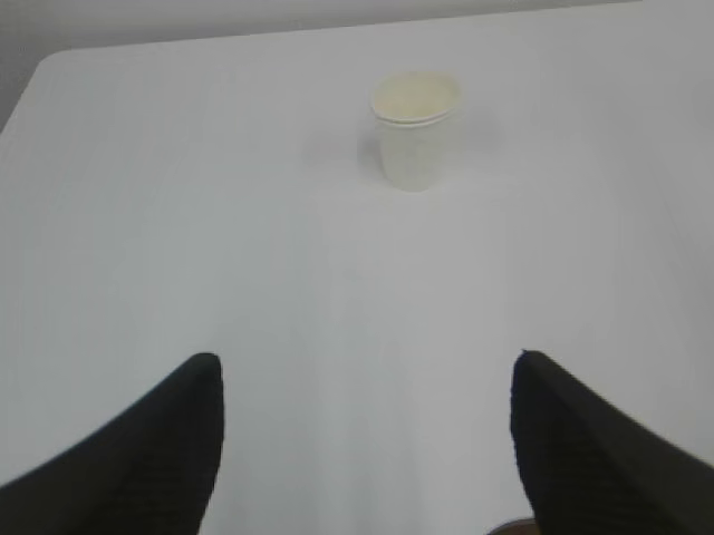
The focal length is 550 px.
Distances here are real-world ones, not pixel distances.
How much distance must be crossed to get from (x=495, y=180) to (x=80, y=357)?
1.210ft

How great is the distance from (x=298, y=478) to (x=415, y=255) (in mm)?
191

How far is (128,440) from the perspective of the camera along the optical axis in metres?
0.083

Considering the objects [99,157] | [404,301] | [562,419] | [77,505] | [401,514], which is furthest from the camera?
[99,157]

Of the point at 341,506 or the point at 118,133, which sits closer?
the point at 341,506

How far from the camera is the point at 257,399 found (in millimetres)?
379

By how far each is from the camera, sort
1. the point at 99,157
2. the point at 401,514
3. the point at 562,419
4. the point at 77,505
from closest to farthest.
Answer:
the point at 77,505
the point at 562,419
the point at 401,514
the point at 99,157

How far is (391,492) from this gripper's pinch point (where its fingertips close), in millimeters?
245

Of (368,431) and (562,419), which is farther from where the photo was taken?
(368,431)

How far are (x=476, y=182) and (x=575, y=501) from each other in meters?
0.423

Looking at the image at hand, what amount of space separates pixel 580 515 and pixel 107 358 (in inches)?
15.35

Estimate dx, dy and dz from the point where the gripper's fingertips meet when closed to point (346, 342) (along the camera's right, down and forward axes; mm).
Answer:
(-10, 37, 280)

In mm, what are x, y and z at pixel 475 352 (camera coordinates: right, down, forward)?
(84, 73, 389)

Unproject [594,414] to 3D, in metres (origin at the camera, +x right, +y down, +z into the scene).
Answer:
(0.039, 0.027, 0.090)

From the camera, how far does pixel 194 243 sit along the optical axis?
471 mm

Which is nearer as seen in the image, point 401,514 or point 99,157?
point 401,514

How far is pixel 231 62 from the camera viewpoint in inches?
25.11

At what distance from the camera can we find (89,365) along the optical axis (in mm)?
406

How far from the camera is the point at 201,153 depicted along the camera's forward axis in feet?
1.784

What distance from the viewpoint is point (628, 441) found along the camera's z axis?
0.082m

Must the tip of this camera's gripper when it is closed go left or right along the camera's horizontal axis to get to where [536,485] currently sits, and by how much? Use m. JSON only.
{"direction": "right", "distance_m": 0.032}

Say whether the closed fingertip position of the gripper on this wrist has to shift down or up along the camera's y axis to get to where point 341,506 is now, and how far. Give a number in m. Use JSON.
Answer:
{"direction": "down", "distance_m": 0.123}

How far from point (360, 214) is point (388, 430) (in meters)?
0.192

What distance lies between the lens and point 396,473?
0.342 meters

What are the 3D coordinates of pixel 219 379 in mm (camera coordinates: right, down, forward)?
(-30, 28, 118)

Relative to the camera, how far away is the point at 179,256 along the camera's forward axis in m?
0.463

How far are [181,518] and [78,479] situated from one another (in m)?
0.030
